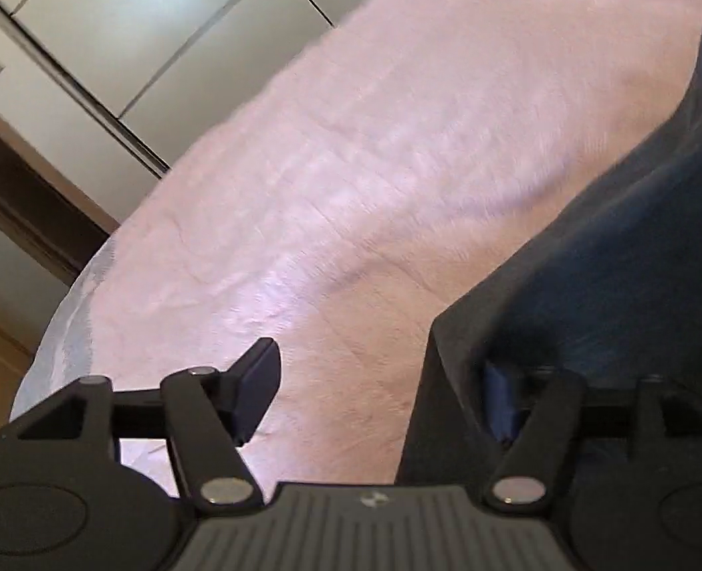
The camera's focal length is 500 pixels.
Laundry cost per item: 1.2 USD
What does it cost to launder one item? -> Laundering one item costs 1.2 USD.
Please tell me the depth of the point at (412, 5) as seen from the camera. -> Looks like 77.4 centimetres.
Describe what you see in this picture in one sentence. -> A black two-fingered gripper reaches over a wrinkled pink bedspread with a dark cloth item lying on it, and pale panels are visible in the background.
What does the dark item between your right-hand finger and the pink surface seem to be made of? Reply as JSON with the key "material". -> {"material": "fabric"}
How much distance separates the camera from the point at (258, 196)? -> Roughly 64.6 centimetres.
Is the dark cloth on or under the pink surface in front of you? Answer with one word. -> On
